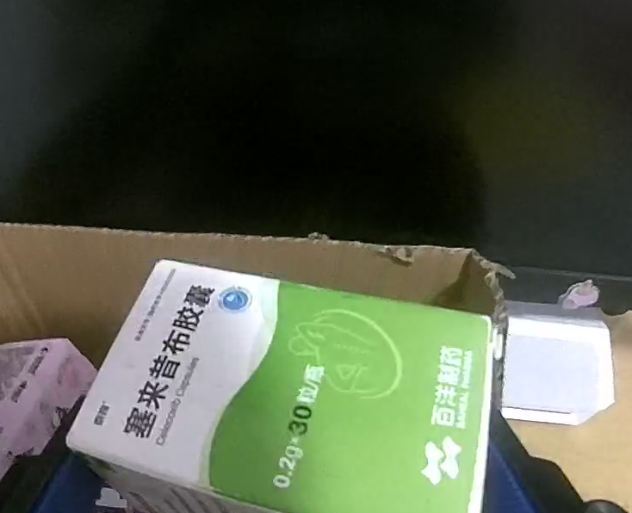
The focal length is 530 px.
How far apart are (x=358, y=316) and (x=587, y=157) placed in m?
0.114

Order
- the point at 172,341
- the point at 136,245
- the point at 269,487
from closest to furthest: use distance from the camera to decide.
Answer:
the point at 269,487 → the point at 172,341 → the point at 136,245

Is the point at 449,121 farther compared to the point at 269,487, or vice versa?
the point at 449,121

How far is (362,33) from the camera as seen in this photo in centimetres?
15.1

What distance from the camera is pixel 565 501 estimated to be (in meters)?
0.077

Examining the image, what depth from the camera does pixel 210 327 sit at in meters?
0.104

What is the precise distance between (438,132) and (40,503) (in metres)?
0.153

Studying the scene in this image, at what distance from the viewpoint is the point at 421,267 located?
0.661ft

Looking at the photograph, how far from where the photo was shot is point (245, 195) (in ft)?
0.653

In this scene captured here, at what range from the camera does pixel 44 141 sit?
0.640 feet

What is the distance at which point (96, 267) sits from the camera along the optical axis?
22.7 cm

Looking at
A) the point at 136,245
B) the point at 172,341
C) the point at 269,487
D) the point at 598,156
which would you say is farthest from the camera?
the point at 136,245

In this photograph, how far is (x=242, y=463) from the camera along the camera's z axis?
0.085m

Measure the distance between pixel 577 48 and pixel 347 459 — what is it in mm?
136

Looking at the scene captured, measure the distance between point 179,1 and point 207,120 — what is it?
0.146 feet

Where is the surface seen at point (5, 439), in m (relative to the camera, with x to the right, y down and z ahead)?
(-0.116, 0.069, 0.166)

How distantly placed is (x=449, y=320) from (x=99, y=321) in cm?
20.4

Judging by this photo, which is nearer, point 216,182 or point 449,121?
point 449,121

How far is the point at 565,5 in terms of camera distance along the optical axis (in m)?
0.133

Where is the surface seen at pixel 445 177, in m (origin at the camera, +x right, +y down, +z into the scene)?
(0.045, -0.028, 0.181)

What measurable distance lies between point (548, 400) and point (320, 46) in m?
0.204

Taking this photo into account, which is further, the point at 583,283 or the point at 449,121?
the point at 583,283

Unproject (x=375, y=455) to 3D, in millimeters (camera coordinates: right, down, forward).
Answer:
(10, 34, 85)
